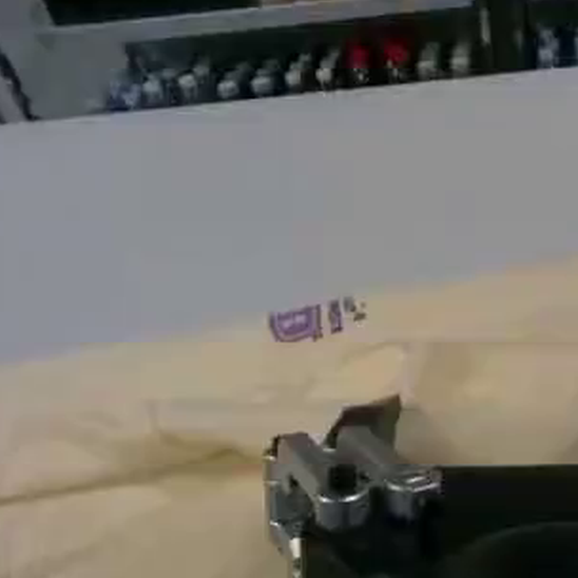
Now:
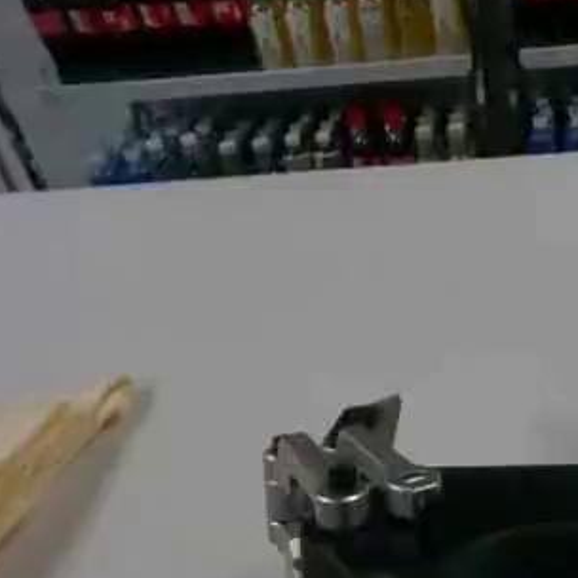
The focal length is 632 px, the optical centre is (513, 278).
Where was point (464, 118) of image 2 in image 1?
[468, 53]
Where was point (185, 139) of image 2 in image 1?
[183, 81]
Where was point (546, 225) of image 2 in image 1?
[560, 133]
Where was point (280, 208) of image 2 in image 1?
[287, 126]
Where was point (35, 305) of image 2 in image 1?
[47, 222]
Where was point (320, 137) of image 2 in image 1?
[321, 76]
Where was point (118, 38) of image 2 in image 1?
out of view
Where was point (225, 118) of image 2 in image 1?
[223, 59]
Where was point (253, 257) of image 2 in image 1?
[264, 172]
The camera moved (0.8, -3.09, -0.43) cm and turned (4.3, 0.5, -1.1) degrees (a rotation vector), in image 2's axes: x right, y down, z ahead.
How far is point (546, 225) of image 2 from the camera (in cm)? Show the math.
Match in image 1: (560, 133)
Lens distortion: small
Corrected for the turn = (560, 133) rotated by (-4.3, -0.5, 1.1) degrees = (556, 183)
Disparity in y = 183 - 225 = -42 px
Pixels from centre = 183 - 278 = -95 px
Depth = (focal length * move down - pixels from centre * move ahead) / disparity = (632 * (-3.09) - (-95) * (-0.43)) / (-42) = (-1952.88 - 40.85) / (-42) = -1993.73 / (-42) = 47.5 cm
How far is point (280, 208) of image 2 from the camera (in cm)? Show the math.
Match in image 1: (287, 126)
Lens distortion: small
Corrected for the turn = (287, 126) rotated by (-4.3, -0.5, 1.1) degrees = (287, 171)
Disparity in y = 171 - 208 = -37 px
Pixels from centre = 171 - 278 = -107 px
Depth = (focal length * move down - pixels from centre * move ahead) / disparity = (632 * (-3.09) - (-107) * (-0.43)) / (-37) = (-1952.88 - 46.01) / (-37) = -1998.89 / (-37) = 54.0 cm
